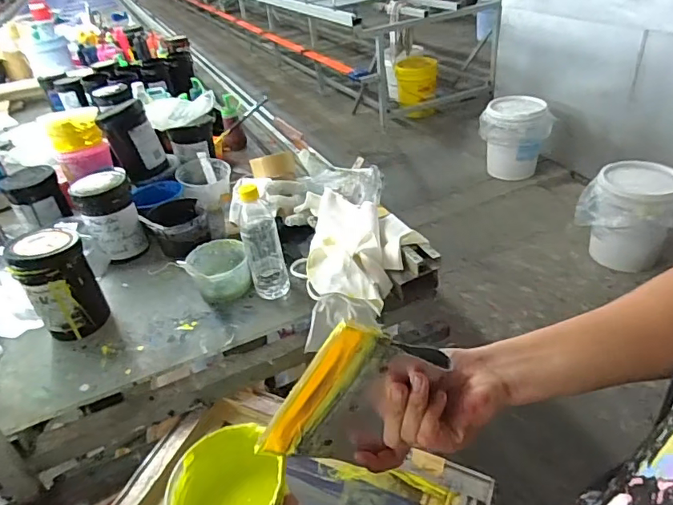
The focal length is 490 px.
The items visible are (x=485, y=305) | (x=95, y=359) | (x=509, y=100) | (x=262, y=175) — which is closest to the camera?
(x=95, y=359)

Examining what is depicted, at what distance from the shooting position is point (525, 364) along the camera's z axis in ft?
1.384

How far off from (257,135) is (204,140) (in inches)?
14.13

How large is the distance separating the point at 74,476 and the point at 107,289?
0.343 meters

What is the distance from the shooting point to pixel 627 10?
2.077 m

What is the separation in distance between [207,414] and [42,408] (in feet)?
0.801

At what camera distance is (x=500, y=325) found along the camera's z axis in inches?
75.02

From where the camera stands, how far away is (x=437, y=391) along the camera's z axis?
415 millimetres

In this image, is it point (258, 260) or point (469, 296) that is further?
point (469, 296)

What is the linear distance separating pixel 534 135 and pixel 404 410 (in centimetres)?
244.6

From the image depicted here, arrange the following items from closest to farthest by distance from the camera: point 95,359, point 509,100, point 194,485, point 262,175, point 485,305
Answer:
point 194,485 < point 95,359 < point 262,175 < point 485,305 < point 509,100

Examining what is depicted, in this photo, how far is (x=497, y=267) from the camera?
7.295ft

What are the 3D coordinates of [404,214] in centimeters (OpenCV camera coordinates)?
(36.2, -20.3, 263.6)

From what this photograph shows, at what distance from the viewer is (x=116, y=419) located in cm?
78.3

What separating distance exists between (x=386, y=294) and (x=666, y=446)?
62.2 cm

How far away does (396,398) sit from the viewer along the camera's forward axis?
40.7cm

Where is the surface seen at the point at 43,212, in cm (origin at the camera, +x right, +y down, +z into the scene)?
(-66.3, -9.0, 111.8)

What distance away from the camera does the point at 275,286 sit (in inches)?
34.74

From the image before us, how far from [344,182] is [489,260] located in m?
1.374

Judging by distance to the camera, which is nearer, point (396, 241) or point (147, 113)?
point (396, 241)

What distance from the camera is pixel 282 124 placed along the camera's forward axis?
1.567m

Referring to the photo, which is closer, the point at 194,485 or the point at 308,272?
the point at 194,485

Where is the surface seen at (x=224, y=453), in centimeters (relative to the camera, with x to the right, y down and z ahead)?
(-10.8, 19.5, 47.9)
